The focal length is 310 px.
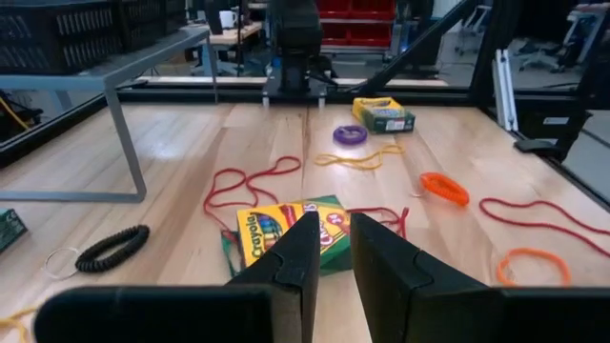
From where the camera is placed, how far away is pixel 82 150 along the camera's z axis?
1.444 ft

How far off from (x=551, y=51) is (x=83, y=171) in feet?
15.52

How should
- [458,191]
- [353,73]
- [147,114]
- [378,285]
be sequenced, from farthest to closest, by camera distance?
[353,73] → [147,114] → [458,191] → [378,285]

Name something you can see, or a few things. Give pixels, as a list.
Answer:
- red band (249, 181)

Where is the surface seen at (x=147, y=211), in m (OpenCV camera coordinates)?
(-0.170, 0.039, 0.327)

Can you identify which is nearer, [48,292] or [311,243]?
[311,243]

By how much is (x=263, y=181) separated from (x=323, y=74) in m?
0.34

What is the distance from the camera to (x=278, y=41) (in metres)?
0.53

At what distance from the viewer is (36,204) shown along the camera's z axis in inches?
13.12

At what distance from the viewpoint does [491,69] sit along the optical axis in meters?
0.56

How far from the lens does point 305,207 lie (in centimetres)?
28.7

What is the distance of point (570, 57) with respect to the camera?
3.38 metres

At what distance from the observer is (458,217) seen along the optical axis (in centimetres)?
32.0

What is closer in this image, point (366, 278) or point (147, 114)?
point (366, 278)

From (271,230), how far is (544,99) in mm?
604

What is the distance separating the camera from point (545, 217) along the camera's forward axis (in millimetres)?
320

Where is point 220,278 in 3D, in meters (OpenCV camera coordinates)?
(-0.071, 0.085, 0.253)

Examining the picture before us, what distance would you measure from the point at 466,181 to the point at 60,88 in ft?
1.43
